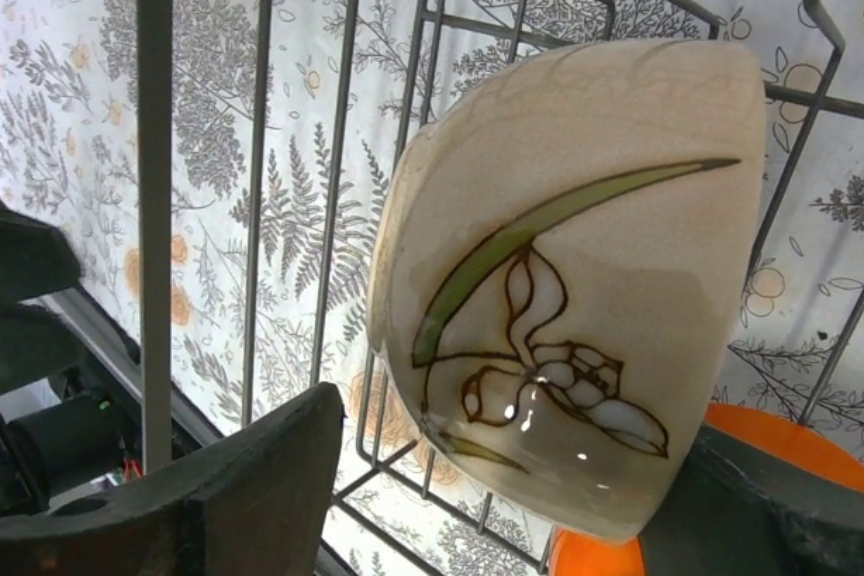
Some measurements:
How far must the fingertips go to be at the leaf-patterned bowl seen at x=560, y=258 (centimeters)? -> 6.3 centimeters
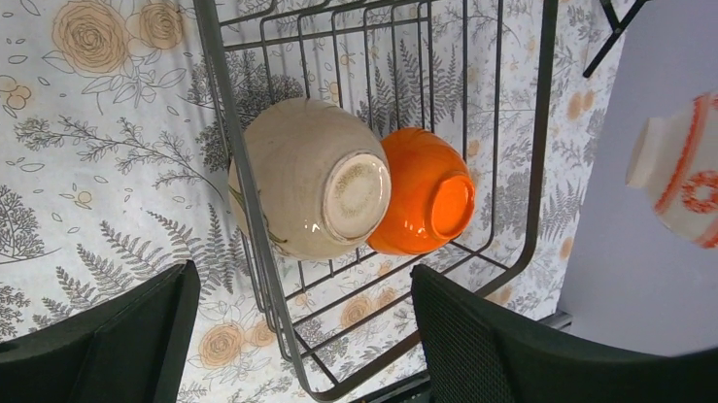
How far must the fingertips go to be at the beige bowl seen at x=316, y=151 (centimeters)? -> 11.0 centimeters
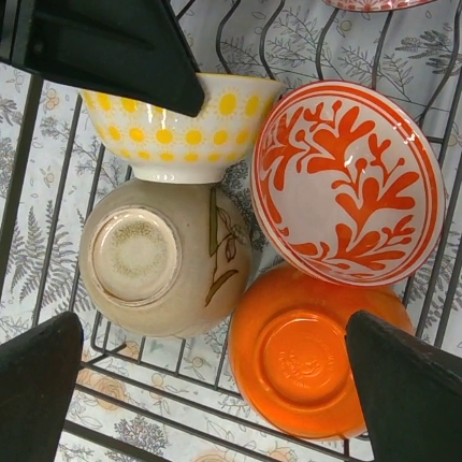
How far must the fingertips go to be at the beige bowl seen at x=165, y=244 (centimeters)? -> 12.4 centimeters
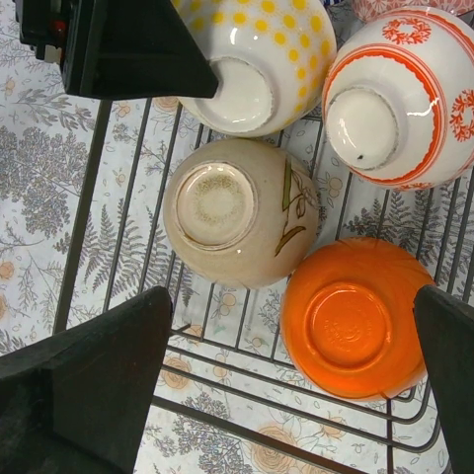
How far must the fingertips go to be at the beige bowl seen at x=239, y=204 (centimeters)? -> 13.6 centimeters
